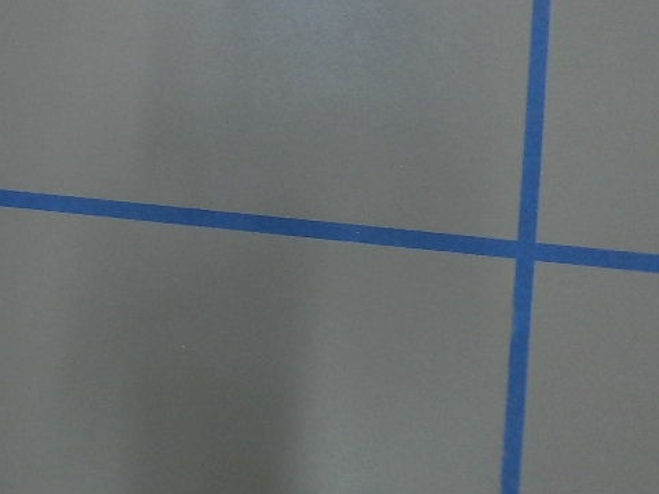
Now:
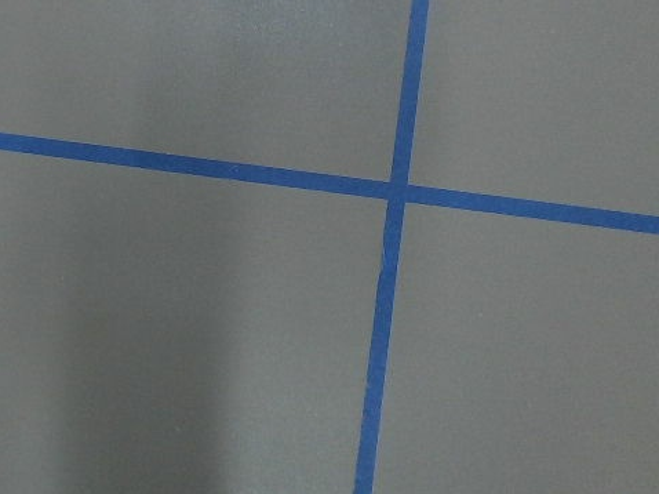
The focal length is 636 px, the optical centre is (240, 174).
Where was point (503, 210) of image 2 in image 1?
[638, 268]
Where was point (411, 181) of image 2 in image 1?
[540, 239]
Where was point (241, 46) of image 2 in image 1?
[358, 107]
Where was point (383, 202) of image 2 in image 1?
[512, 261]
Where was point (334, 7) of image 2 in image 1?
[449, 66]
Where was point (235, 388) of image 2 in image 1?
[366, 458]
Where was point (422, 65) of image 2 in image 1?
[543, 121]
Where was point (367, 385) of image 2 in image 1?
[505, 454]
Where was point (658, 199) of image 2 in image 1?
out of view
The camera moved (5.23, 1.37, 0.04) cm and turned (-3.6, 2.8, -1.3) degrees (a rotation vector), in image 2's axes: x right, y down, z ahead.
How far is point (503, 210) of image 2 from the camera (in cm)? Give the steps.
In image 1: (638, 268)
Lens distortion: small
With the camera's turn undone = (638, 268) rotated by (3.6, -2.8, 1.3) degrees = (592, 234)
Parallax in x = 592 − 503 = 89 px
Pixels from centre = 592 − 240 = 352 px
Depth = (focal length × move right − pixels from centre × move ahead) ÷ parallax = (636 × 5.23 − 352 × 0.04) ÷ 89 = (3326.28 − 14.08) ÷ 89 = 3312.2 ÷ 89 = 37.2 cm
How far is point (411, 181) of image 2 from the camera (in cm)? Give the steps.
In image 1: (540, 239)
Lens distortion: small
With the camera's turn undone = (540, 239) rotated by (3.6, -2.8, 1.3) degrees = (500, 204)
Parallax in x = 500 − 411 = 89 px
Pixels from centre = 500 − 240 = 260 px
Depth = (focal length × move right − pixels from centre × move ahead) ÷ parallax = (636 × 5.23 − 260 × 0.04) ÷ 89 = (3326.28 − 10.4) ÷ 89 = 3315.88 ÷ 89 = 37.3 cm
